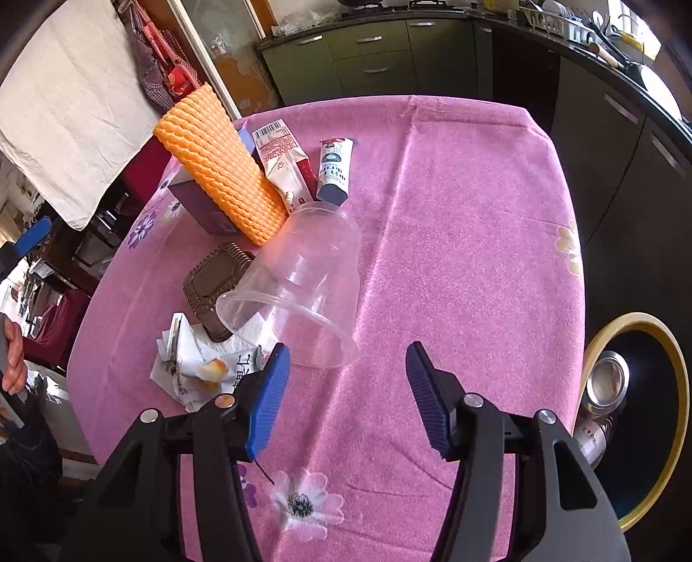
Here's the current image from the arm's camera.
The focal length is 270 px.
[request] Estimate the real-world distance between point (162, 164) and point (487, 242).
[reply] It comes to 1428 millimetres.
[request] Need the farther of point (487, 242) and point (205, 384) from the camera.
[reply] Point (487, 242) is the more distant one.
[request] Which has the lower depth value, point (443, 387) or point (162, 164)?
[reply] Point (443, 387).
[request] How much distance separates the camera from point (539, 254)?
[reply] 153 millimetres.
[request] Estimate the true distance between point (539, 254) and point (205, 384).
[reply] It's about 235 millimetres.
[request] how far between point (443, 387) and point (398, 123)
[reply] I get 289 millimetres.
[request] the camera and point (398, 123) more than 100 millimetres apart?
[reply] yes
